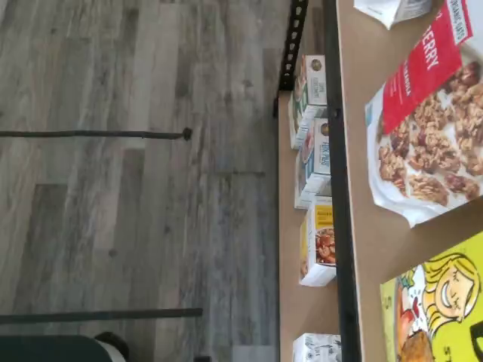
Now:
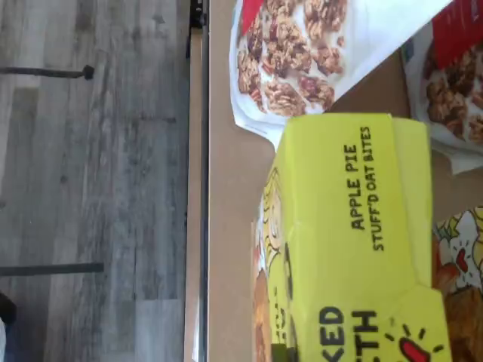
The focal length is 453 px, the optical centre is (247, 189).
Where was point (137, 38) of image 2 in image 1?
[229, 101]
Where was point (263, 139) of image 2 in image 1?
[398, 215]
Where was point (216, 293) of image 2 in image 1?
[370, 350]
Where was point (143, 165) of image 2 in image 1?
[236, 216]
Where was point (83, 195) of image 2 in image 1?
[183, 245]
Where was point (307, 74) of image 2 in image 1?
[455, 173]
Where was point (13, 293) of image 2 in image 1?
[123, 335]
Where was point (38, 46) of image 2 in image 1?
[144, 112]
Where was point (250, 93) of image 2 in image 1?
[393, 181]
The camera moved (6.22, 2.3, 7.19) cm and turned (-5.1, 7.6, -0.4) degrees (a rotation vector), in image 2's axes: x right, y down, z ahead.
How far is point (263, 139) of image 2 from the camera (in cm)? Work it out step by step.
Same point in image 1: (398, 215)
Lens distortion: small
With the camera's turn undone = (398, 215) rotated by (5.1, -7.6, 0.4) degrees = (333, 175)
Parallax in x = 333 - 263 = 70 px
Pixels from centre = 333 - 247 = 86 px
Depth = (focal length * move right - pixels from centre * move ahead) / parallax = (453 * 6.22 - 86 * 7.19) / 70 = (2817.66 - 618.34) / 70 = 2199.32 / 70 = 31.4 cm
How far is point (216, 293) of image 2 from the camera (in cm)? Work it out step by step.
Same point in image 1: (370, 350)
Lens distortion: small
With the camera's turn undone = (370, 350) rotated by (5.1, -7.6, 0.4) degrees = (304, 303)
Parallax in x = 304 - 216 = 88 px
Pixels from centre = 304 - 247 = 57 px
Depth = (focal length * move right - pixels from centre * move ahead) / parallax = (453 * 6.22 - 57 * 7.19) / 88 = (2817.66 - 409.83) / 88 = 2407.83 / 88 = 27.4 cm
